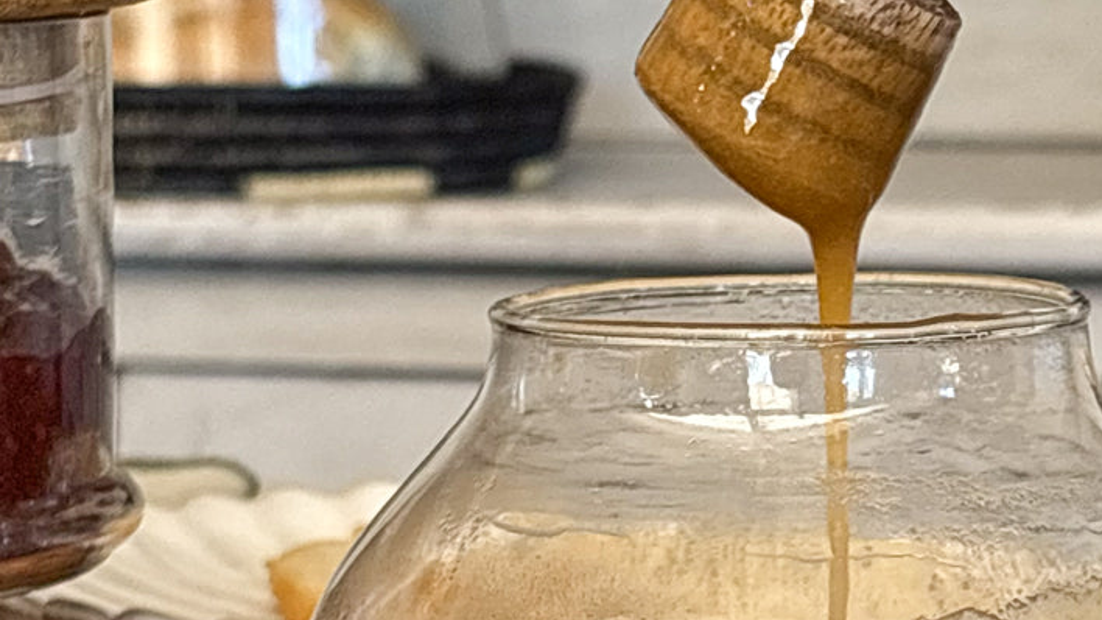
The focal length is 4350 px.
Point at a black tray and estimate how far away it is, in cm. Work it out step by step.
Pixel: (340, 131)
Edge pixels: (115, 145), (568, 117)
Apparent span = √((568 − 115)² + (145 − 117)²) = 454 px
Physical span ≈ 16.1 cm
Depth = focal length × physical span ÷ apparent span = 4350 × 16.1 ÷ 454 = 154.3 cm
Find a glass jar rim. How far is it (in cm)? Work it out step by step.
Pixel: (704, 287)
Edge pixels: (489, 315), (1090, 306)
Apparent span = √((1090 − 489)² + (315 − 306)²) = 601 px
Physical span ≈ 9.0 cm
Depth = focal length × physical span ÷ apparent span = 4350 × 9.0 ÷ 601 = 65.1 cm
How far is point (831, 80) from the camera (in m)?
0.66
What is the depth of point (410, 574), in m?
0.64
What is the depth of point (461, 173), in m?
1.56
